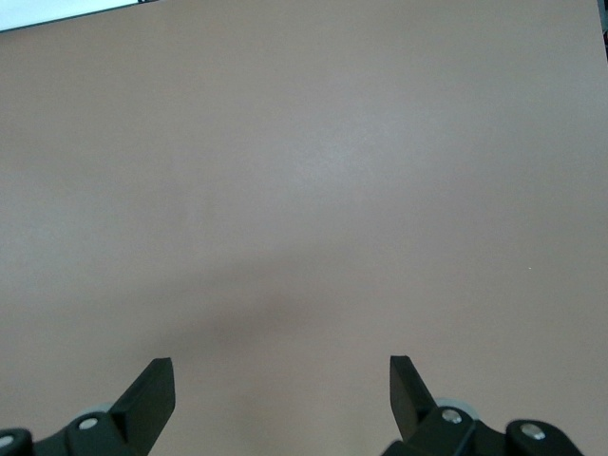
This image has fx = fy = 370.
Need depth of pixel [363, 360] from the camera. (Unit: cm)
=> Roughly 66.0 centimeters.
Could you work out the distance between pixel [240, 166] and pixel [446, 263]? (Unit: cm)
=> That's roughly 39.7 centimeters.
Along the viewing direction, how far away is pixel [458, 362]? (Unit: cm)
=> Its depth is about 66.3 centimeters.
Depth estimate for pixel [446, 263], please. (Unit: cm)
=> It's 64.7 centimeters away.
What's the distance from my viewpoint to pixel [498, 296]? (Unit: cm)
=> The depth is 65.3 centimeters.
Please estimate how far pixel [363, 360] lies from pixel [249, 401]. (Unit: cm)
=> Looks like 21.9 centimeters.
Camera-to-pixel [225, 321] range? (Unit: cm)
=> Pixel [225, 321] sits about 65.0 centimeters away.
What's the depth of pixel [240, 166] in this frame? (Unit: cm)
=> Its depth is about 62.8 centimeters.
